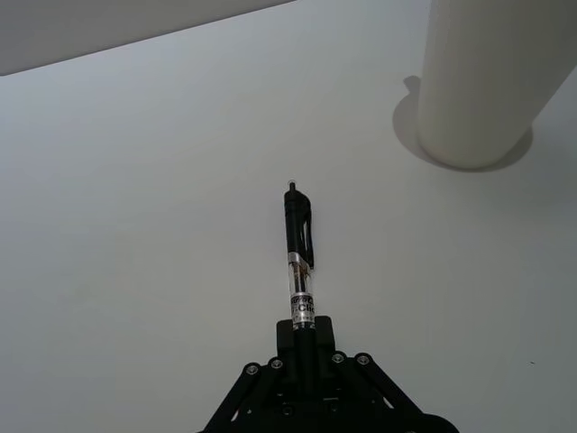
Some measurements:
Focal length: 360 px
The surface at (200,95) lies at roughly 278 mm from the camera.
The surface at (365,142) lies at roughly 237 mm from the camera.
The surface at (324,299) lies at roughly 182 mm from the camera.
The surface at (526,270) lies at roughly 185 mm from the camera.
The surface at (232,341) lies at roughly 182 mm from the camera.
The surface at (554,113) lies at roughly 241 mm from the camera.
